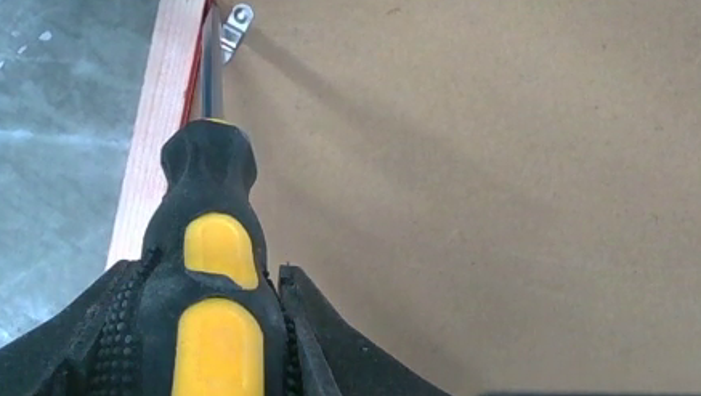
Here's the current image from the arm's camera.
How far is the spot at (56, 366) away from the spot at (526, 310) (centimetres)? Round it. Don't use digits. Nineteen centimetres.
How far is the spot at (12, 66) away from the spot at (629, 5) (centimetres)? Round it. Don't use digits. Twenty-two centimetres.
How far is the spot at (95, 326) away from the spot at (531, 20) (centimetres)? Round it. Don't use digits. Nineteen centimetres.
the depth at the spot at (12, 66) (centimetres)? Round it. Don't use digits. Twenty-four centimetres.
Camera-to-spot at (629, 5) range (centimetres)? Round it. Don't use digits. Twenty-five centimetres.
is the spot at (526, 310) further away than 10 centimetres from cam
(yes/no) Yes.
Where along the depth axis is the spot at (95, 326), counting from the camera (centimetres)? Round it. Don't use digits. Ten centimetres.
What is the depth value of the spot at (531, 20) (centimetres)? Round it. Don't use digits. Twenty-five centimetres.
